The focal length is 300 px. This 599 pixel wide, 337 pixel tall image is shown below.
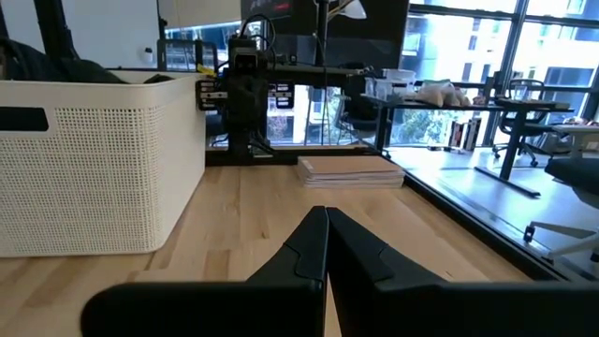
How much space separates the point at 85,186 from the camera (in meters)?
0.35

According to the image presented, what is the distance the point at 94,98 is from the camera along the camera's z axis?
310 millimetres

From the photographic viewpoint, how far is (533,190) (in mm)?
2901

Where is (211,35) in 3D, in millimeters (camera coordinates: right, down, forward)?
(-983, -1502, 3355)

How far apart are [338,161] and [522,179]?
10.966 ft

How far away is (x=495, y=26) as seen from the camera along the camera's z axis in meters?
4.05

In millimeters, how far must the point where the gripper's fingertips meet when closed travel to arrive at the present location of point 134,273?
345

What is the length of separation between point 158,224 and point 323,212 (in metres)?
0.36

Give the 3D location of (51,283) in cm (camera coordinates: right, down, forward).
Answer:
(-28.1, 12.9, 33.9)

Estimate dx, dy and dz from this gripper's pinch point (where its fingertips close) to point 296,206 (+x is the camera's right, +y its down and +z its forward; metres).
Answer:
(-0.016, 0.049, 0.441)

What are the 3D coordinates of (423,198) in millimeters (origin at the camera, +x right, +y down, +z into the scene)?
(249, 59, 602)

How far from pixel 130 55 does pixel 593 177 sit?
3.67 meters

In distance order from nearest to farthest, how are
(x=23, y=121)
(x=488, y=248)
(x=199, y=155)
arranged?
(x=23, y=121), (x=488, y=248), (x=199, y=155)

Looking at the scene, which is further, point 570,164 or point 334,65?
point 334,65

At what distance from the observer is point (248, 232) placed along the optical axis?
461 mm

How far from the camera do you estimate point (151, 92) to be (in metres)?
0.33

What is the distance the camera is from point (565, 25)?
4165mm

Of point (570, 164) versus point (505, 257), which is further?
point (570, 164)

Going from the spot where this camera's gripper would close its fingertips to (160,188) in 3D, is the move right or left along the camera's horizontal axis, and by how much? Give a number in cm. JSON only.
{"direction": "left", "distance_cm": 18.9}

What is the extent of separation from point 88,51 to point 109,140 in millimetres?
3011

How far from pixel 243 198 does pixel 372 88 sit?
232.5cm

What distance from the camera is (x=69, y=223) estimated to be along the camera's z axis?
36.1cm

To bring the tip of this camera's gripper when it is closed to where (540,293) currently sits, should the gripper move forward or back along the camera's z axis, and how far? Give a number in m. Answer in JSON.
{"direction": "back", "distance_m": 0.075}

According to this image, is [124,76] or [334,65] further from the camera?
[334,65]

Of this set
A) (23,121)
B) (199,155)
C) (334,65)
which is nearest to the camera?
(23,121)

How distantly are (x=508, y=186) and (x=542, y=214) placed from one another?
2.016 ft

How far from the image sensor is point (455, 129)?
4150mm
